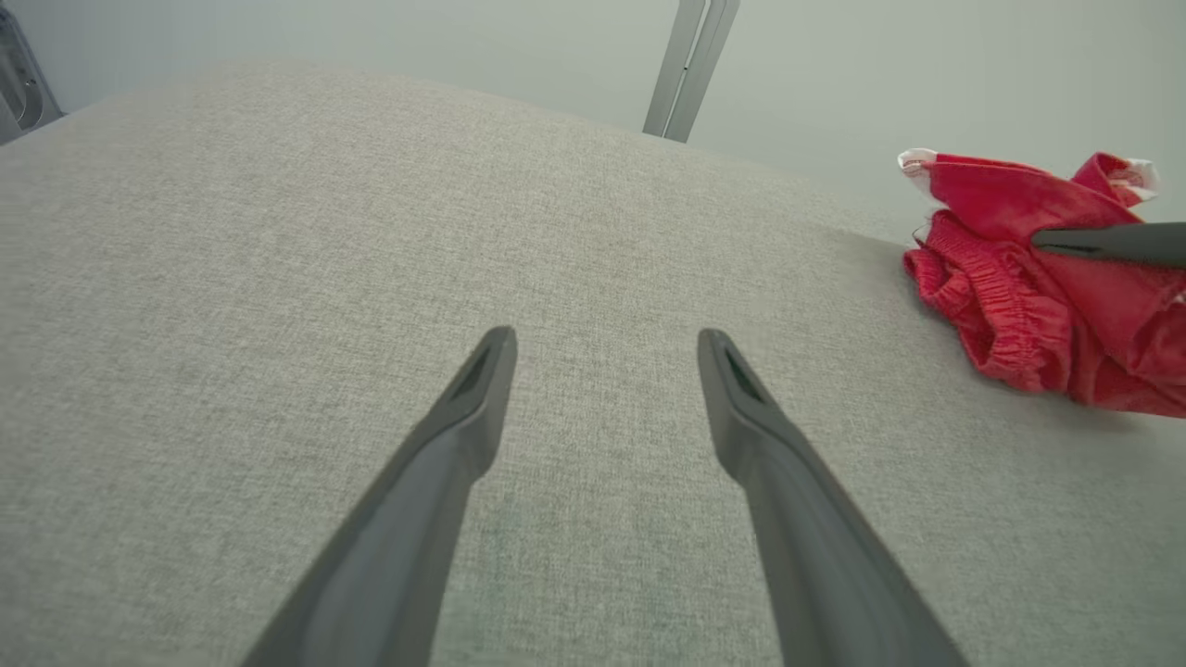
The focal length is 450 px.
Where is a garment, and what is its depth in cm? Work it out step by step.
Location: (1000, 307)
Opposite edges: (1039, 392), (1044, 170)
Span in the image = sqrt((1044 - 1039)**2 + (392 - 170)**2) = 222 px
True span ~ 11.9 cm
Depth = focal length * true span / span in the image = 450 * 11.9 / 222 = 24.1 cm
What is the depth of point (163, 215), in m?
0.199
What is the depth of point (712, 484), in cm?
16.6
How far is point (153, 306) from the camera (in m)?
0.165
